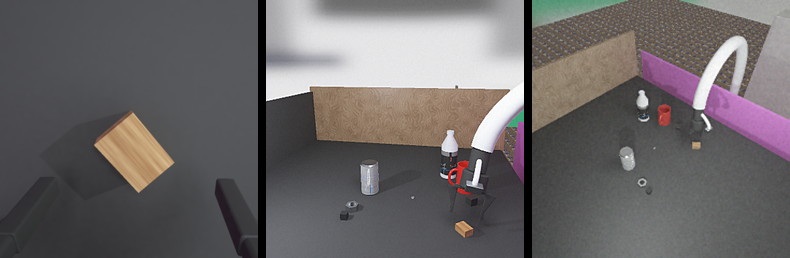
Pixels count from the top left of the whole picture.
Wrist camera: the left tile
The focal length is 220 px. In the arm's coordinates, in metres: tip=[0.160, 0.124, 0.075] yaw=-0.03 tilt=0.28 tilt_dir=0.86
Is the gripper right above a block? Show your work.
Block: at (133, 151)
Where the gripper would land: (132, 166)
Gap right in the picture ≈ 0.001 m
Gap up in the picture ≈ 0.009 m
Picture right, in the arm's axes = (cos(yaw), sin(yaw)) = (cos(-0.03), sin(-0.03)) = (1.000, -0.030)
Picture up, in the arm's axes = (-sin(yaw), cos(yaw)) = (0.030, 1.000)
Move = gap right × picture right + gap up × picture up = 0.001 × (1.000, -0.030) + 0.009 × (0.030, 1.000) = (0.001, 0.009) m
Goal = tip + move = (0.160, 0.124) + (0.001, 0.009) = (0.161, 0.133) m
Length of the move = √(0.001² + 0.009²) = 0.009 m
Lined up (within 0.02 m)? 0.009 < 0.02, so yes
